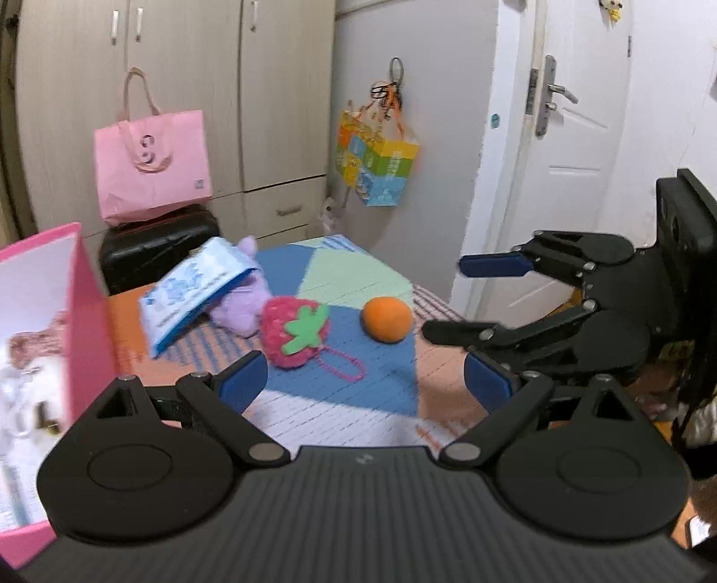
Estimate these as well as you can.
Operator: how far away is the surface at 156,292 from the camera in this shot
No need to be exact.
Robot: 0.29 m
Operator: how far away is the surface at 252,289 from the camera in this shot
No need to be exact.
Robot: 0.30 m
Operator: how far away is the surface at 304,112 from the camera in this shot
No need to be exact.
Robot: 1.05 m
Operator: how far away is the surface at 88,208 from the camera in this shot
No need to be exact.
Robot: 0.70 m
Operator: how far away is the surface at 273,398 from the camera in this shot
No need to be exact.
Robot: 0.24 m
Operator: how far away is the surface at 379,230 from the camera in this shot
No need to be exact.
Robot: 1.10 m
